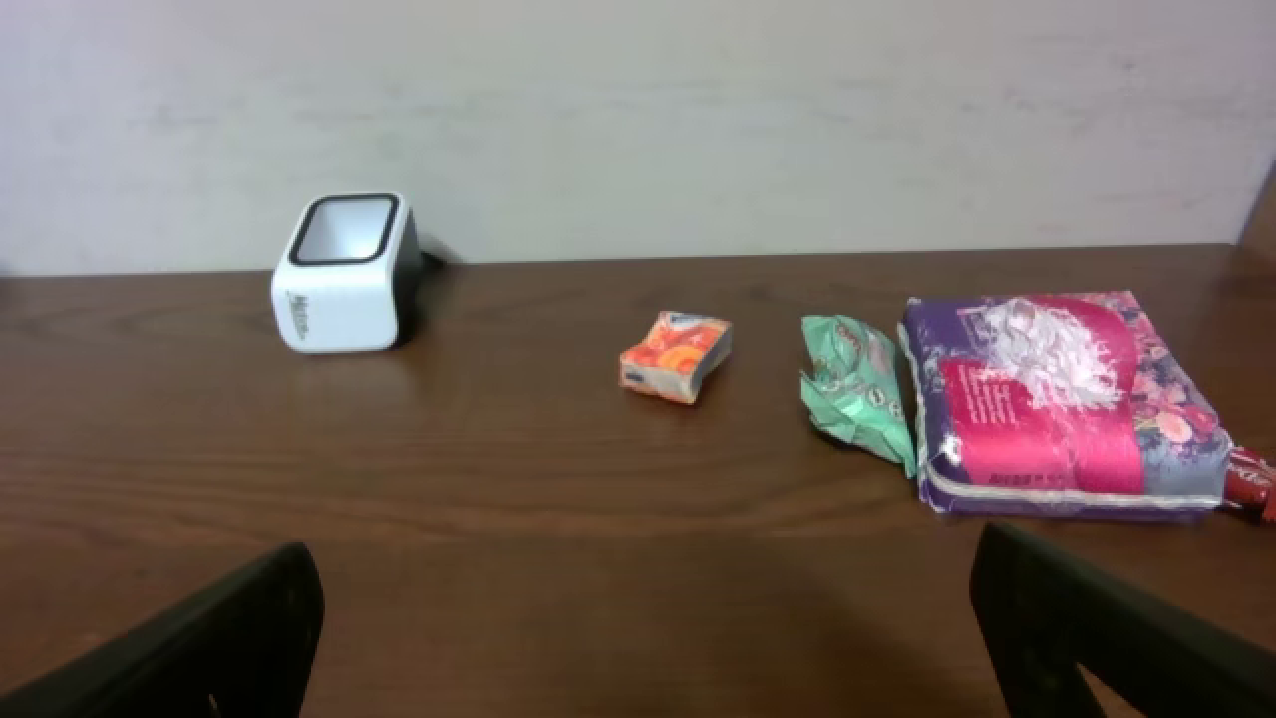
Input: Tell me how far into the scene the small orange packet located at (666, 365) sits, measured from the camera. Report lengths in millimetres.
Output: About 400 mm.
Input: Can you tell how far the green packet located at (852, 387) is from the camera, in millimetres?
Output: About 358 mm.
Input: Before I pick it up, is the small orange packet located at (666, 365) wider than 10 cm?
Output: No.
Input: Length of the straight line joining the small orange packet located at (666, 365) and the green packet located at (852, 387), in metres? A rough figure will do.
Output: About 0.11 m.
